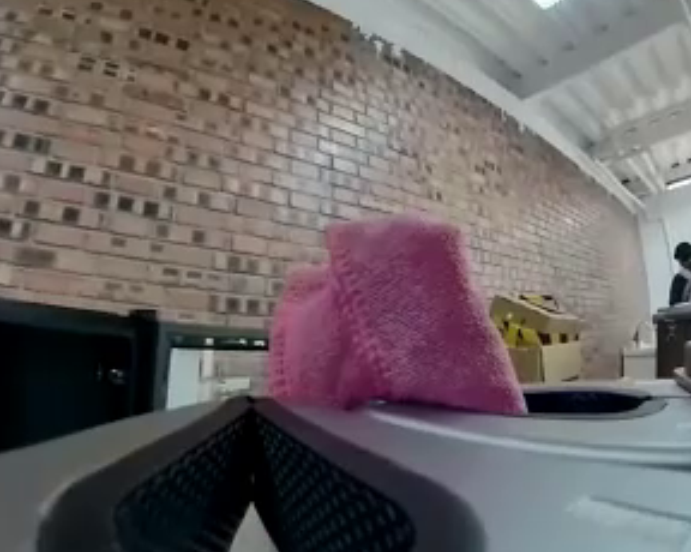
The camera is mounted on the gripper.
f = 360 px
the surface at (x=413, y=25) depth: 184 centimeters.
the surface at (x=159, y=1) distance from the surface at (x=279, y=34): 48 centimeters.
farther one between the surface at (x=51, y=366) and the surface at (x=394, y=61): The surface at (x=394, y=61).
the surface at (x=159, y=1) distance to camera: 91 centimeters.
the surface at (x=51, y=366)–the surface at (x=325, y=188) distance: 100 centimeters.
the surface at (x=325, y=188)/the surface at (x=404, y=205) closer to camera: The surface at (x=325, y=188).
